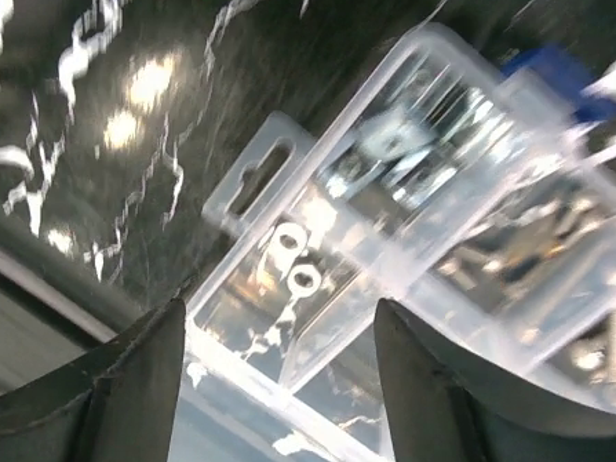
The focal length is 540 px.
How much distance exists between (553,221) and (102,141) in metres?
0.17

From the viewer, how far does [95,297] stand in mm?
246

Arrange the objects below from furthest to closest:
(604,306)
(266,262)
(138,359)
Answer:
1. (266,262)
2. (604,306)
3. (138,359)

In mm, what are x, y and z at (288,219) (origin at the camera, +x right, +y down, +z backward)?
(-8, -4, -209)

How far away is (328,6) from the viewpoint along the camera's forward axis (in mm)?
181

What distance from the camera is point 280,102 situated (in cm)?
19.6

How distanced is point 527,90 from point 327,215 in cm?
8.2

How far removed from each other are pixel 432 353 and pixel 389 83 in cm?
10.3

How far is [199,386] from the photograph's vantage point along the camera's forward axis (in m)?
0.25

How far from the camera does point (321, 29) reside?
0.18m

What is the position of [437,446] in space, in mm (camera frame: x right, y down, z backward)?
(22, 37, -93)

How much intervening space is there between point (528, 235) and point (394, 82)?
0.08m

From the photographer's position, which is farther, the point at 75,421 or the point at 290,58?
the point at 290,58

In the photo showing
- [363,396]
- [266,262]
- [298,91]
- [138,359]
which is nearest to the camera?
[138,359]

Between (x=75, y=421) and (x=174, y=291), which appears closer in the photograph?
(x=75, y=421)

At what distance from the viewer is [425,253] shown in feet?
0.59

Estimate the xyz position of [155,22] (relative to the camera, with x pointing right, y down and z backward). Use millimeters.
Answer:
(-55, -74, -191)

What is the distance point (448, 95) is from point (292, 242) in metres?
0.08

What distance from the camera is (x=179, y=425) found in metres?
0.26

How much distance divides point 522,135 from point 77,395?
0.14m

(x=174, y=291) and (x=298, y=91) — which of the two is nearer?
(x=298, y=91)

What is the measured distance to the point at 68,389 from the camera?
0.08 metres

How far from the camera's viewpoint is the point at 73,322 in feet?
0.83
